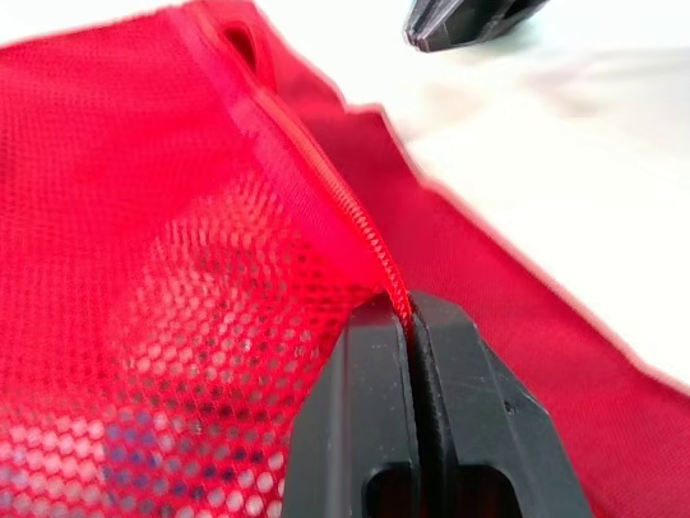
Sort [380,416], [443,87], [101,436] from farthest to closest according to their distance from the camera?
[443,87] → [101,436] → [380,416]

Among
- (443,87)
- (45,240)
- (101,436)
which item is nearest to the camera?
(101,436)

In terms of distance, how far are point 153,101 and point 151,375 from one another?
9.9 cm

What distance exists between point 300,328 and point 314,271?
0.045ft

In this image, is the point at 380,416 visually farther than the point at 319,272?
No

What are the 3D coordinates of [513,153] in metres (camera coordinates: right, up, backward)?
(0.057, 0.036, -0.168)

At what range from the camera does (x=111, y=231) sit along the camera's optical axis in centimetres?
13.1

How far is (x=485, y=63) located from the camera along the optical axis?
0.199m

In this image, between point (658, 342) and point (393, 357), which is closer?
point (393, 357)

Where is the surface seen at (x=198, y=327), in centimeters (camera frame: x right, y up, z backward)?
(-3.2, -1.5, -10.8)

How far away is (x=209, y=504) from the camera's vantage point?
87mm

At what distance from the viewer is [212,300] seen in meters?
0.112

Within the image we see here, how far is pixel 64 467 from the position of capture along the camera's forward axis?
3.67 inches

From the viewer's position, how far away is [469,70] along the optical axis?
0.648 feet

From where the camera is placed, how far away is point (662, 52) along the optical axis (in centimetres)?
19.3

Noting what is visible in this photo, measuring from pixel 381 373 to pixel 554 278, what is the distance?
0.274 ft

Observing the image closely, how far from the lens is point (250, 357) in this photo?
0.102 meters

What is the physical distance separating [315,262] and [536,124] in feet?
0.360

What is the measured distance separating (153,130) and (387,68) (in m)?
0.098

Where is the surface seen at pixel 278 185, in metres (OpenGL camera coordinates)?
(-0.017, 0.018, -0.126)

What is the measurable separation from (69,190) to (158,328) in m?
0.060

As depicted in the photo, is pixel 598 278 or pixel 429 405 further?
pixel 598 278

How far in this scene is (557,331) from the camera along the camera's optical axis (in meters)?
0.120
